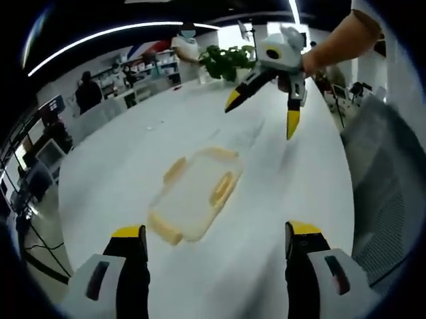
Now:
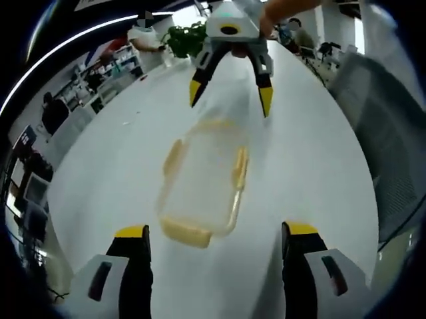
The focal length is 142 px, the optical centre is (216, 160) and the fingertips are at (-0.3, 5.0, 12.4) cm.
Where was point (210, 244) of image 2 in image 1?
[180, 244]
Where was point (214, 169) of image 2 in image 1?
[203, 188]
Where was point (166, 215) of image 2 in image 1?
[155, 212]
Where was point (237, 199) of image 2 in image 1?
[212, 217]
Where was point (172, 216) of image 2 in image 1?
[159, 214]
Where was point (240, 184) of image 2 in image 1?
[217, 205]
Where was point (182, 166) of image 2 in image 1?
[180, 179]
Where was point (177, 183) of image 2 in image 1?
[171, 191]
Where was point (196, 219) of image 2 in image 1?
[175, 222]
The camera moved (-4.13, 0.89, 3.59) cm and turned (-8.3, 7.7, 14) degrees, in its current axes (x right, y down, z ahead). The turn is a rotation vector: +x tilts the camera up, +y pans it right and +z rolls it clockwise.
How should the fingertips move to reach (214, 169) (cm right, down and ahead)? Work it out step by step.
Match in image 1: (203, 188)
Lens distortion: small
Without the rotation = (203, 188) rotated by (8.3, -7.7, -14) degrees = (189, 172)
Disparity in x = 189 - 214 = -25 px
Pixels from centre = 189 - 216 = -27 px
Depth = (focal length · move right - pixels from centre · move ahead) / disparity = (142 · (-4.13) - (-27) · 3.59) / (-25) = (-586.46 - (-96.93)) / (-25) = -489.53 / (-25) = 19.6 cm
Right of the camera = (x - centre x) · depth / focal length = (214 - 216) · 19.6 / 142 = -0.3 cm
Down from the camera = (y - centre y) · depth / focal length = (169 - 160) · 19.6 / 142 = 1.2 cm
From the fingertips = (right, down, depth) - fingertips = (-0.3, 1.2, 19.6) - (-0.3, 5.0, 12.4) = (0.0, -3.8, 7.2) cm
Is that point where the fingertips would close? no
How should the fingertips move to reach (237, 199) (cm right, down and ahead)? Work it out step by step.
Match in image 1: (212, 217)
Lens distortion: small
Without the rotation = (212, 217) rotated by (8.3, -7.7, -14) degrees = (205, 196)
Disparity in x = 205 - 237 = -32 px
Pixels from centre = 205 - 216 = -11 px
Depth = (focal length · move right - pixels from centre · move ahead) / disparity = (142 · (-4.13) - (-11) · 3.59) / (-32) = (-586.46 - (-39.49)) / (-32) = -546.97 / (-32) = 17.1 cm
Right of the camera ≈ 2.7 cm
Down from the camera ≈ 5.0 cm
From the fingertips = (right, down, depth) - fingertips = (2.7, 5.0, 17.1) - (-0.3, 5.0, 12.4) = (3.0, 0.0, 4.7) cm
Is that point where the fingertips would close? no
